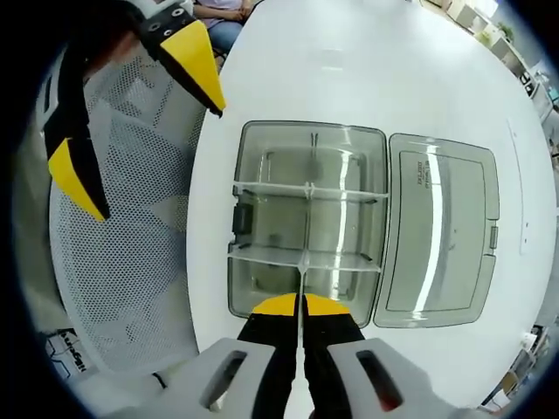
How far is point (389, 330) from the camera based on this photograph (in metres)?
0.16

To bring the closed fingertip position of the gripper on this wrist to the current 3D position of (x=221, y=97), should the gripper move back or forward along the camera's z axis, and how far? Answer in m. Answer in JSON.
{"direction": "back", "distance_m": 0.065}

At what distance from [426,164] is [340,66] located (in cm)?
16.9

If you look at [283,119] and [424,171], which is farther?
[283,119]

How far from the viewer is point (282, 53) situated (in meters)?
0.19

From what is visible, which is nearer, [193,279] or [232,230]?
[232,230]

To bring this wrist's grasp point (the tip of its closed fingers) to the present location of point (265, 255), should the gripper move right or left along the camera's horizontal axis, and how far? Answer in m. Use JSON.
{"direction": "left", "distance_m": 0.033}

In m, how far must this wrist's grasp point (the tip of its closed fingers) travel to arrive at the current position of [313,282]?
0.05

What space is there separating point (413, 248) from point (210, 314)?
0.23 metres

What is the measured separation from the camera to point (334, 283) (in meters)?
0.17

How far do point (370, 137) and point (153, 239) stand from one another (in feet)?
0.84

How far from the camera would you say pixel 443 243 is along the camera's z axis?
11.6 centimetres

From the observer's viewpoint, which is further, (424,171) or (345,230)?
(345,230)

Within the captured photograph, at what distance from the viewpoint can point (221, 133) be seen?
0.19 meters

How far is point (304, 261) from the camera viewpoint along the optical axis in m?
0.13

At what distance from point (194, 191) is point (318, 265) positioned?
0.519ft

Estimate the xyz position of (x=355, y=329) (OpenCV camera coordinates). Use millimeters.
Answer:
(26, 51, 64)

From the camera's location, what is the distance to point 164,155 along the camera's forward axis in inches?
7.00

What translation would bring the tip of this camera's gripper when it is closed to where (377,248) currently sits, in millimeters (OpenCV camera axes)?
(54, -27, 3)

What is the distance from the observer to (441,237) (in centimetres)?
11.7

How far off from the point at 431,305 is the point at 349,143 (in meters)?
0.17

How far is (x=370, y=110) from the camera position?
0.17 meters

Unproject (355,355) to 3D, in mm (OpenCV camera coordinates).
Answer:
(21, 50, 46)

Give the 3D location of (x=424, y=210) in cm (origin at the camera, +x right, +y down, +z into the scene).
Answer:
(10.8, -0.1, 12.5)

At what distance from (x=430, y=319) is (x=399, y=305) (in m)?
0.04
